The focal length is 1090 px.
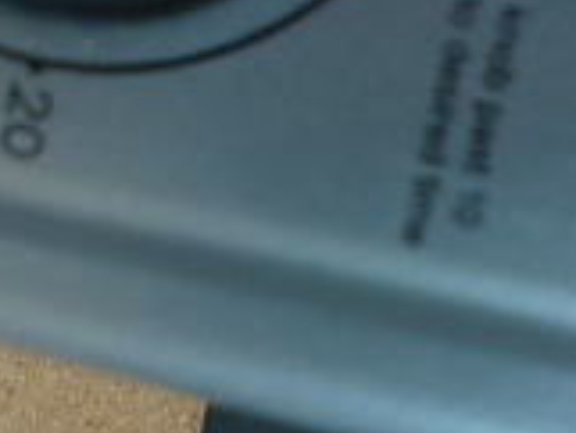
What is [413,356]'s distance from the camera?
0.06 m

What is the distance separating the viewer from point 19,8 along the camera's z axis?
0.211 ft

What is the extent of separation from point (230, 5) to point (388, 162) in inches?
0.49

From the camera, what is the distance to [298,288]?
0.200 feet

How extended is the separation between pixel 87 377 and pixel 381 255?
0.935 ft

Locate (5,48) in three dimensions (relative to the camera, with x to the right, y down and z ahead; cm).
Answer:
(-1.6, -1.0, 6.4)

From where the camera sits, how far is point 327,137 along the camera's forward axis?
0.06 metres

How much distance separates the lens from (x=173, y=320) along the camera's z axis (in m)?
0.06

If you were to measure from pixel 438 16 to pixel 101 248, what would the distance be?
2.3 cm

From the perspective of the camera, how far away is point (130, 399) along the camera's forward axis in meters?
0.37

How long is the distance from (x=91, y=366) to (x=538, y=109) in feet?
0.10

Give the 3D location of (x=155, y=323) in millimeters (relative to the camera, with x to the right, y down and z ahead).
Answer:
(-8, 6, 63)

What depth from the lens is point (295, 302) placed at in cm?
6.1

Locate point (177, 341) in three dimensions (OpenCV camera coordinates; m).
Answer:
(-0.006, 0.007, 0.062)

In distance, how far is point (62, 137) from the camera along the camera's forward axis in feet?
0.21

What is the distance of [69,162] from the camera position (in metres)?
0.06
